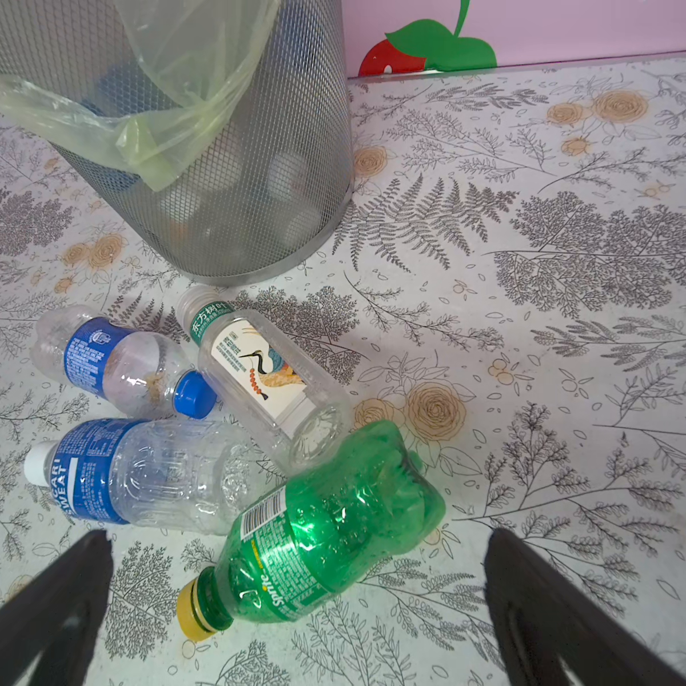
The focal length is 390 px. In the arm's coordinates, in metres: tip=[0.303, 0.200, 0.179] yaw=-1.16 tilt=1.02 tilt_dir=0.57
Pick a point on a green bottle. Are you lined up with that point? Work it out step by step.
Green bottle: pixel (356, 510)
Spot straight below the gripper: (351, 564)
Gap right in the image ≈ 0.005 m
Gap up in the image ≈ 0.022 m
Image right, in the arm's axes = (cos(yaw), sin(yaw)) = (cos(-1.16), sin(-1.16)) = (0.399, -0.917)
Image up, in the arm's axes = (-sin(yaw), cos(yaw)) = (0.917, 0.399)
Move = gap right × image right + gap up × image up = 0.005 × (0.399, -0.917) + 0.022 × (0.917, 0.399) = (0.022, 0.004) m
New position = tip + move = (0.303, 0.200) + (0.022, 0.004) = (0.325, 0.204) m
Length of the move = √(0.022² + 0.004²) = 0.022 m
Lined up (within 0.02 m)? 0.022 ≥ 0.02, so no
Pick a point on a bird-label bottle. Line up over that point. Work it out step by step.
Bird-label bottle: pixel (283, 396)
Spot straight below the gripper: (351, 564)
Gap right in the image ≈ -0.030 m
Gap up in the image ≈ 0.079 m
Image right, in the arm's axes = (cos(yaw), sin(yaw)) = (cos(-1.16), sin(-1.16)) = (0.399, -0.917)
Image up, in the arm's axes = (-sin(yaw), cos(yaw)) = (0.917, 0.399)
Move = gap right × image right + gap up × image up = -0.030 × (0.399, -0.917) + 0.079 × (0.917, 0.399) = (0.060, 0.059) m
New position = tip + move = (0.303, 0.200) + (0.060, 0.059) = (0.363, 0.259) m
Length of the move = √(0.060² + 0.059²) = 0.084 m
Lined up to begin with (within 0.02 m)? 0.084 ≥ 0.02, so no
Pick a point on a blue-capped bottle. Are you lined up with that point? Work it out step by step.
Blue-capped bottle: pixel (127, 365)
Spot straight below the gripper: (351, 564)
Gap right in the image ≈ -0.151 m
Gap up in the image ≈ 0.118 m
Image right, in the arm's axes = (cos(yaw), sin(yaw)) = (cos(-1.16), sin(-1.16)) = (0.399, -0.917)
Image up, in the arm's axes = (-sin(yaw), cos(yaw)) = (0.917, 0.399)
Move = gap right × image right + gap up × image up = -0.151 × (0.399, -0.917) + 0.118 × (0.917, 0.399) = (0.048, 0.186) m
New position = tip + move = (0.303, 0.200) + (0.048, 0.186) = (0.351, 0.386) m
Length of the move = √(0.048² + 0.186²) = 0.192 m
Lined up (within 0.02 m)? 0.192 ≥ 0.02, so no
